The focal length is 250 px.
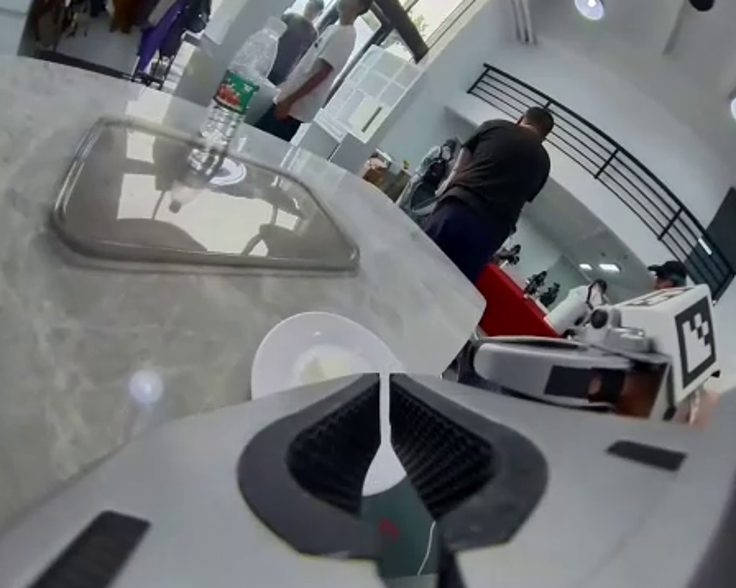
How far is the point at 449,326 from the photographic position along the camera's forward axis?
44.0cm

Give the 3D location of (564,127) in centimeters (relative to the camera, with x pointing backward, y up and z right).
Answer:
(-301.0, 284.0, 356.0)

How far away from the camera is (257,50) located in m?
0.24

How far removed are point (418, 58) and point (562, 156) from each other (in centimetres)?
304.1

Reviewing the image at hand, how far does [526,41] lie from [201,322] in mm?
6706

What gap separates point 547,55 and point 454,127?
2.62 m

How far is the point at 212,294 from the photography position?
0.19 metres

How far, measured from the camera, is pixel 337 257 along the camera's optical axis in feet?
1.15

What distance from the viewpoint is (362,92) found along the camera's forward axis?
8.221 feet

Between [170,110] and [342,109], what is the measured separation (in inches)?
126.82

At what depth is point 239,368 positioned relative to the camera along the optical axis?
166 millimetres

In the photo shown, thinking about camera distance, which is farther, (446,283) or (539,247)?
(539,247)

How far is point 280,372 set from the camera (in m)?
0.17

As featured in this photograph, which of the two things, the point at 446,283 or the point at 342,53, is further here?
the point at 342,53

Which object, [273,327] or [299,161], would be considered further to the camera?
[299,161]

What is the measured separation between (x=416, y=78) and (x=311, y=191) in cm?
288.8

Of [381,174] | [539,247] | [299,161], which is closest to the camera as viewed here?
[299,161]

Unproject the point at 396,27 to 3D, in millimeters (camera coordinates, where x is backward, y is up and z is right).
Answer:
(-2345, 3929, 392)

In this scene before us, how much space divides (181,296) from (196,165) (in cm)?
22.0

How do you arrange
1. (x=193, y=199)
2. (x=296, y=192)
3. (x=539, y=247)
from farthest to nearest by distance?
1. (x=539, y=247)
2. (x=296, y=192)
3. (x=193, y=199)

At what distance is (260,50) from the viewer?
0.804 ft

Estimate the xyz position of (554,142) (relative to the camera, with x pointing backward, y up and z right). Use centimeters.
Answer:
(-318.7, 258.8, 337.2)

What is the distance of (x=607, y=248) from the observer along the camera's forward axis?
11.703ft
